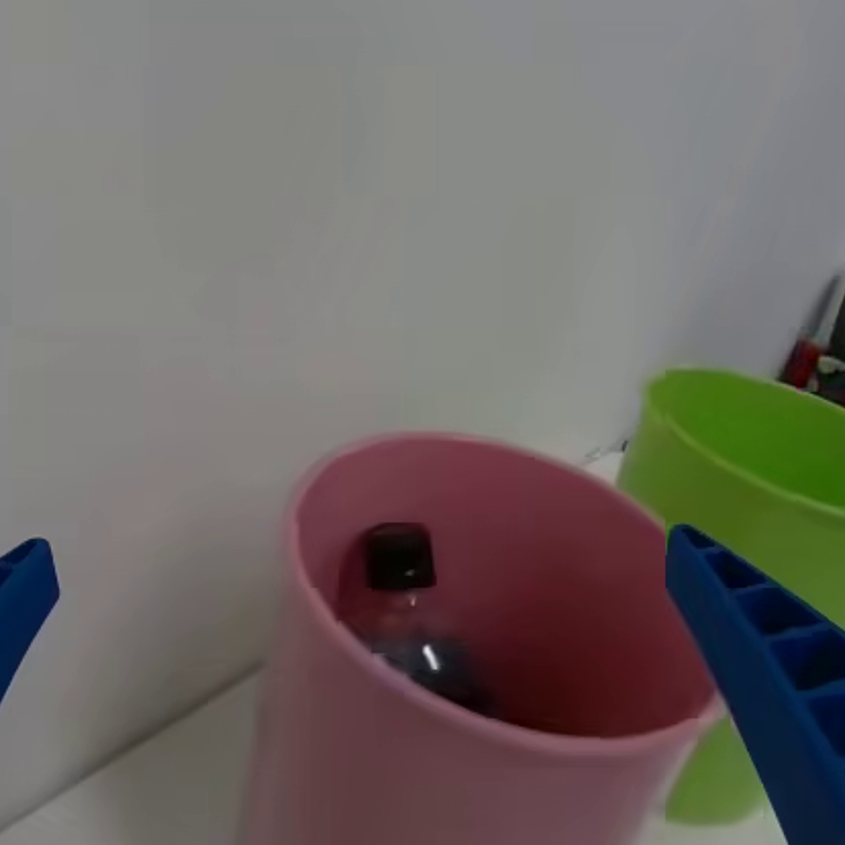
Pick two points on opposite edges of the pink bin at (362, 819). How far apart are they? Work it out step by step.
True size ≈ 13.7 cm
Opposite edges: (264, 695), (677, 764)
Size in pixels = √((677 - 264)² + (764 - 695)²) = 419 px
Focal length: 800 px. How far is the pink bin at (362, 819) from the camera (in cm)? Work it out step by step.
Depth = focal length · true size / size in pixels = 800 · 13.7 / 419 = 26.2 cm
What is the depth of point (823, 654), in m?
0.114
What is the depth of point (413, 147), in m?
0.398
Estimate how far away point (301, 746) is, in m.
0.261
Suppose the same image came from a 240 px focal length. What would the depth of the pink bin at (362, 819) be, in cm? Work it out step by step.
Depth = focal length · true size / size in pixels = 240 · 13.7 / 419 = 7.8 cm
